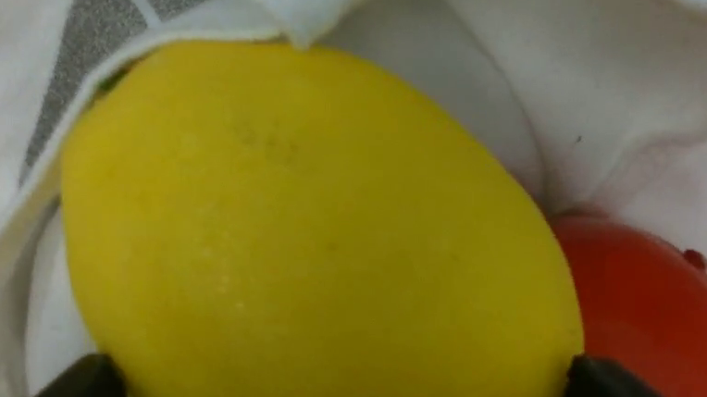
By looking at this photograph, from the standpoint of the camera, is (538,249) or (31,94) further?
(31,94)

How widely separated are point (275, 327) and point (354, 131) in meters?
0.03

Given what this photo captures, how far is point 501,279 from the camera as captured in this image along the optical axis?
107 mm

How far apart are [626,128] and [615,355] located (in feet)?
0.17

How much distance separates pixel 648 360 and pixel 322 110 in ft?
0.25

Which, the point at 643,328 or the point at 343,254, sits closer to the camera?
the point at 343,254

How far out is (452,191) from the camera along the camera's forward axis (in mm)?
108

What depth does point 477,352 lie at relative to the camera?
10.3cm

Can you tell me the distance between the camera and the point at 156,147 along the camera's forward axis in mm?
103

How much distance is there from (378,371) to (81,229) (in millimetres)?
42

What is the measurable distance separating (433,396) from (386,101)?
0.127 feet

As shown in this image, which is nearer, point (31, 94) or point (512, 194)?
point (512, 194)

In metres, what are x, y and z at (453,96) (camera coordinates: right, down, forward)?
(0.021, -0.022, 0.180)

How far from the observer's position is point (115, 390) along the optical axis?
0.11 meters

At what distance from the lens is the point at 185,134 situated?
4.06 inches

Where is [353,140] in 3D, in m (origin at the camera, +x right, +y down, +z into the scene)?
(0.000, -0.007, 0.106)

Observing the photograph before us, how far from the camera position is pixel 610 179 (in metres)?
0.18

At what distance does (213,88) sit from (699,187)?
0.364 ft

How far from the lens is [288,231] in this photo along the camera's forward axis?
0.330 feet

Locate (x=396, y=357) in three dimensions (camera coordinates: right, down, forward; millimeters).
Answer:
(5, 19, 101)

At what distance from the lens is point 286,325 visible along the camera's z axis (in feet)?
0.33
